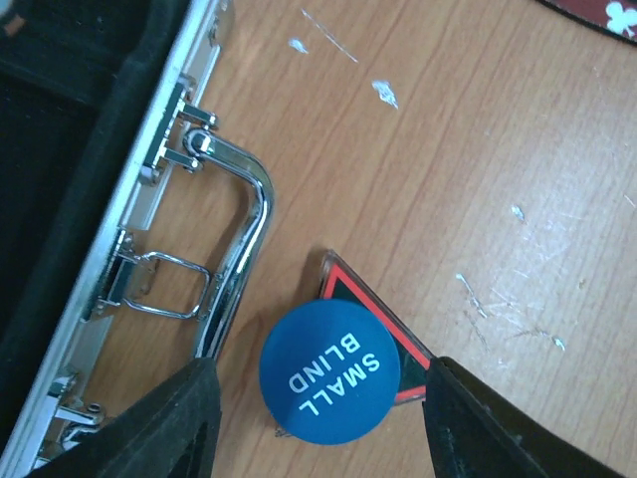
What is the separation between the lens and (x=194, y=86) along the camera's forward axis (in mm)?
121

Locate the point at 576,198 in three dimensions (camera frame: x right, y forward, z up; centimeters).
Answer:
(10.6, 15.6, 1.7)

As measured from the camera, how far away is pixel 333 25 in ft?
0.498

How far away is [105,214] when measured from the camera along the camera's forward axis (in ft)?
0.356

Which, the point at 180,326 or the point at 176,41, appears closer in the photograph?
the point at 176,41

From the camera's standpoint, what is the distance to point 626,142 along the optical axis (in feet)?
0.522

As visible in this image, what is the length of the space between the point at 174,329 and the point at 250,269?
3.6 centimetres

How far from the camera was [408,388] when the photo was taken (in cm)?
13.8

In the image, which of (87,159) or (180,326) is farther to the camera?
(180,326)

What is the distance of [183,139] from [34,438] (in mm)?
93

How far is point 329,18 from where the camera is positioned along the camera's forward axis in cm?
15.2

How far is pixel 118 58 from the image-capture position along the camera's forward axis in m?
0.137

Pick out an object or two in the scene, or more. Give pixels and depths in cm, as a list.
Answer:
- blue disc (331, 370): 12.9 cm
- case handle (251, 234): 13.6 cm

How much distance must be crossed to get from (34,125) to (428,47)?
0.489 ft

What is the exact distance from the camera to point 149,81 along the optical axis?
112 mm

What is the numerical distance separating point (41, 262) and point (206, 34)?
0.084 metres

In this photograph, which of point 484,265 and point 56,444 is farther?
point 484,265

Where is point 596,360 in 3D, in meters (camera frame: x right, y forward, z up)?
(0.112, 0.154, -0.048)
